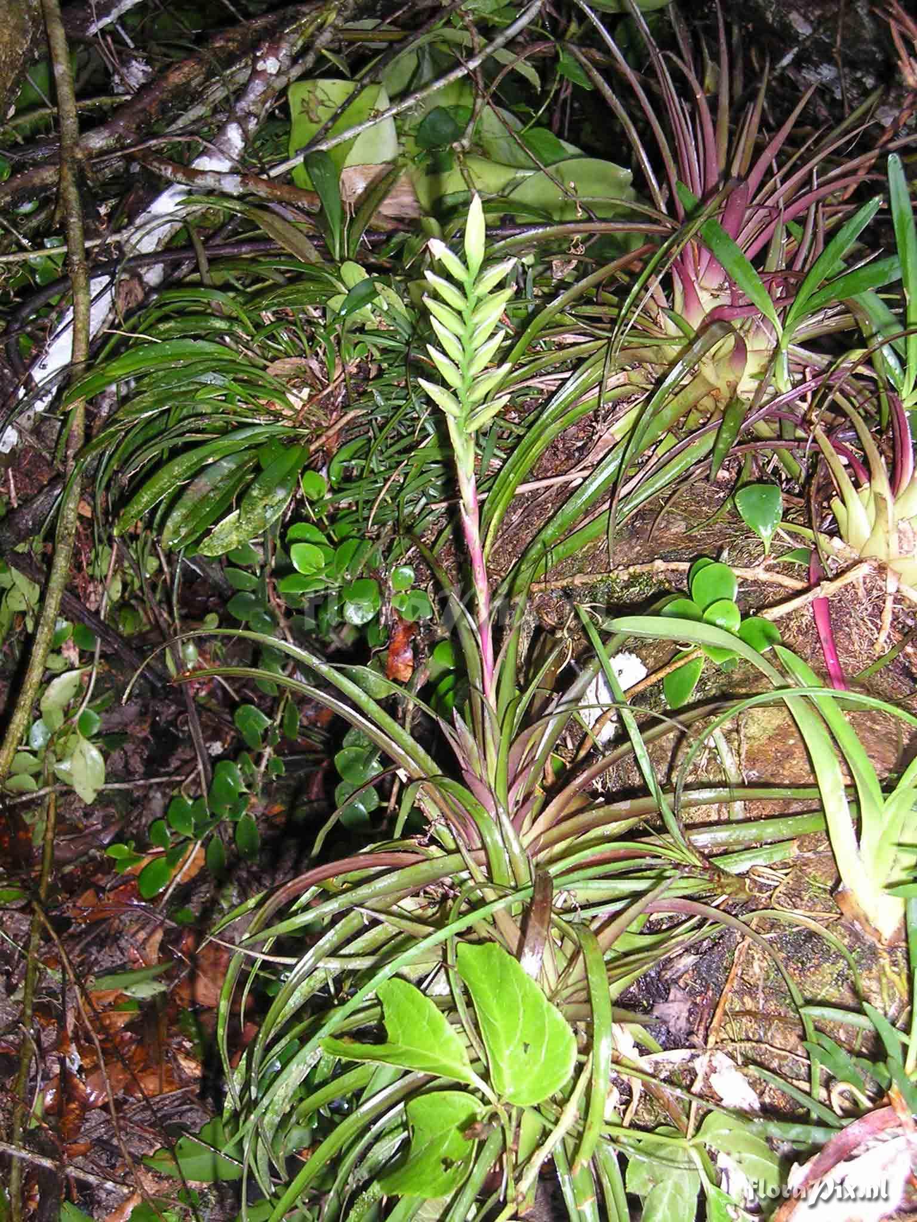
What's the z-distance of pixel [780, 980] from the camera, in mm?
That's 478 mm.
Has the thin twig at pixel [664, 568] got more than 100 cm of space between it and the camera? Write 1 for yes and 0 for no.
0
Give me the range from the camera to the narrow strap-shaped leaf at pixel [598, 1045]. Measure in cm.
Maybe 41.9 cm.
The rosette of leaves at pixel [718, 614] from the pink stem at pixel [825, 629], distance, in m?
They're about 0.060 m apart.
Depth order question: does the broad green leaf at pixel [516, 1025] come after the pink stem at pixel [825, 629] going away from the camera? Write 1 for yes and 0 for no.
0
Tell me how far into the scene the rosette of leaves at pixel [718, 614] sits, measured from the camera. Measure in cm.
It's 50.1 cm away.
